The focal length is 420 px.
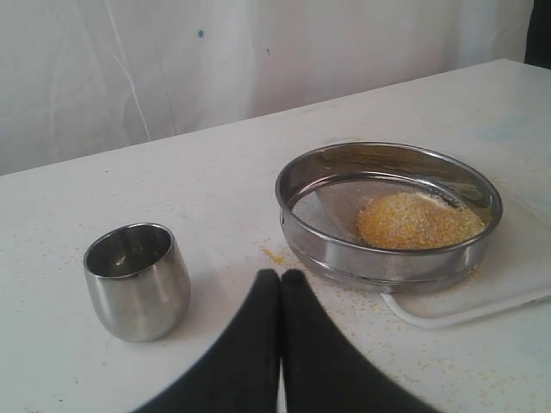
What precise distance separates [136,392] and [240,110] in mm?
583

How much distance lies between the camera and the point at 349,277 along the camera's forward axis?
36.6cm

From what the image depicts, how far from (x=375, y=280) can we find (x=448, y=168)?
0.578 feet

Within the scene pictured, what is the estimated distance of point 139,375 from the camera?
31.9cm

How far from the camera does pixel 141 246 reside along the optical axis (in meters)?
0.360

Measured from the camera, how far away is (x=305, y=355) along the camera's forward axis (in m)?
0.075

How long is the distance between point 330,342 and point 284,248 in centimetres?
35.2

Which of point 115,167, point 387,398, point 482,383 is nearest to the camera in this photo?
point 387,398

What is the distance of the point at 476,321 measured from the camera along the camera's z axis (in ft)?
1.087

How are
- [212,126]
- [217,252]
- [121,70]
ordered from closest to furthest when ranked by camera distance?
1. [217,252]
2. [121,70]
3. [212,126]

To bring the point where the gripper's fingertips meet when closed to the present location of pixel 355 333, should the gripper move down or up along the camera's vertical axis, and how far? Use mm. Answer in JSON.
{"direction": "down", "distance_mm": 81}

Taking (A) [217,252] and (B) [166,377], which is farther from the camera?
(A) [217,252]

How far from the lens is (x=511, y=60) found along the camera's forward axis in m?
0.942

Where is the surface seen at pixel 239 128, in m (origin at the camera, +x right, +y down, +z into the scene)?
(-0.059, -0.102, 0.727)

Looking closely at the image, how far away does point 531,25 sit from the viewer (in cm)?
92.7

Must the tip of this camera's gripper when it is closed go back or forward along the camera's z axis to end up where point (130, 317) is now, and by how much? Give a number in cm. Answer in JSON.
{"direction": "forward", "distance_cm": 19.9}

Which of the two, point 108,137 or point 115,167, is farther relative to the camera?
point 108,137

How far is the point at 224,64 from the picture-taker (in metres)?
0.763

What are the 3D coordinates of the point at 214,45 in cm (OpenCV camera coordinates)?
(-10.4, -24.9, 74.4)

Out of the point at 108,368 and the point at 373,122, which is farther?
the point at 373,122

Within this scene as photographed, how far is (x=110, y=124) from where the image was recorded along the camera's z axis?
0.751 m

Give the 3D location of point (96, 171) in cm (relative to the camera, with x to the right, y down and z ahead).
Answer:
(-26.3, -2.4, 63.3)

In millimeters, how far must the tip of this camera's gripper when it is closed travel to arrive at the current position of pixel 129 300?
225

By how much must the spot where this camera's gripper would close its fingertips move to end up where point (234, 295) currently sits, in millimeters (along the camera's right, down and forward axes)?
(-37, 64, 258)

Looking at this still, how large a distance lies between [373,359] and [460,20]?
0.801 metres

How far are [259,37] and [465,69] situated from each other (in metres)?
0.460

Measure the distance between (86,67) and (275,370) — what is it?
73.2cm
